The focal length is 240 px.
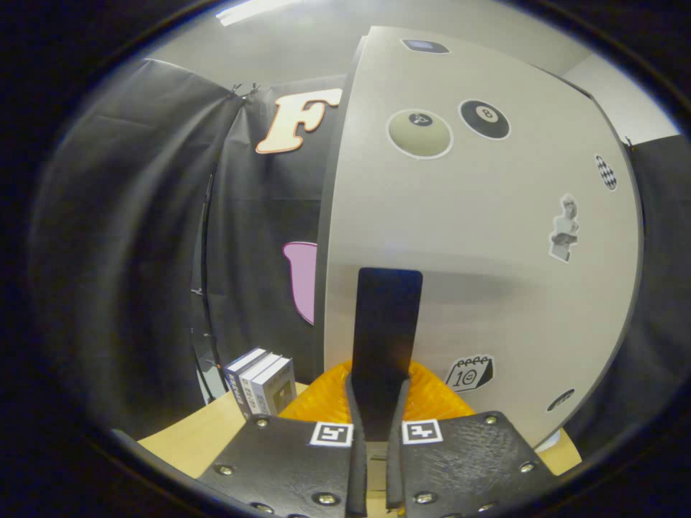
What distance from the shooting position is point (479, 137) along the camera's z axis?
0.433 feet

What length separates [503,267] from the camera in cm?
13.7

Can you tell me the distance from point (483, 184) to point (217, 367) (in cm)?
105.6

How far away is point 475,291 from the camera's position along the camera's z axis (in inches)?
5.48

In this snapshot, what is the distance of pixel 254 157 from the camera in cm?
70.0

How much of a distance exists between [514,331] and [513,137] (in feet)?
0.589

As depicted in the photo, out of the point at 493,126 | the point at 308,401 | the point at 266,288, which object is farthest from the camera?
the point at 266,288

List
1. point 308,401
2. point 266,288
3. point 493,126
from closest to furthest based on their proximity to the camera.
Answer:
1. point 308,401
2. point 493,126
3. point 266,288

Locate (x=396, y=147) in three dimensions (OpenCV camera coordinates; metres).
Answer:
(0.032, -0.086, 0.139)

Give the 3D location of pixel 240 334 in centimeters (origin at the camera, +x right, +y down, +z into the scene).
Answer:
(-38.1, 29.4, 73.7)

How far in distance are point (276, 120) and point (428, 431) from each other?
3.088 ft

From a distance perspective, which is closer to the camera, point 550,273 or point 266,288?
point 550,273

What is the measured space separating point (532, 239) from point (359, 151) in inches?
5.64

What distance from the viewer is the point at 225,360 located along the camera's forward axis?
763mm

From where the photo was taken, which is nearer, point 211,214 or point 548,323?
point 548,323

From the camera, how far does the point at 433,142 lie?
0.136 meters

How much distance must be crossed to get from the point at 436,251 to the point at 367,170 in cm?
7.5

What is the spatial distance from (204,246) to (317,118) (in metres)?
0.628

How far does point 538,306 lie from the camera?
0.443ft

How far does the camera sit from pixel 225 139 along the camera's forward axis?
0.716 m

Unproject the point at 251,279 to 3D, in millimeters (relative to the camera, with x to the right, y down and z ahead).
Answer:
(-302, 71, 713)

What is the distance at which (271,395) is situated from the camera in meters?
0.443

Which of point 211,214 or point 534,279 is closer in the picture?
point 534,279
